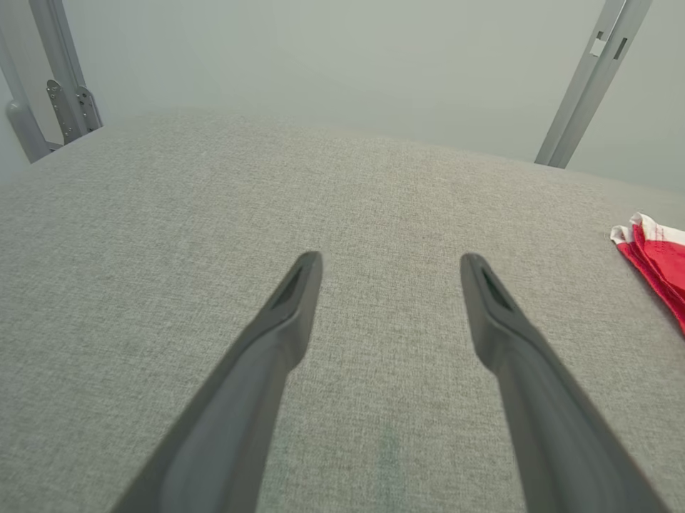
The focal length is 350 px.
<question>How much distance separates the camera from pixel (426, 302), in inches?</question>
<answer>About 8.1 in</answer>
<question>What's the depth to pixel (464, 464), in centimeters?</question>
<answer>About 14.9 cm</answer>
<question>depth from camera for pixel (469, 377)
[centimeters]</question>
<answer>About 17.5 cm</answer>
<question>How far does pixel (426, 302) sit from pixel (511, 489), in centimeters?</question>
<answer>About 9.9 cm</answer>
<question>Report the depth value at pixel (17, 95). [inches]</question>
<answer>About 25.7 in</answer>
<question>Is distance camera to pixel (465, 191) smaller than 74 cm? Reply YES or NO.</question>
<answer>YES</answer>
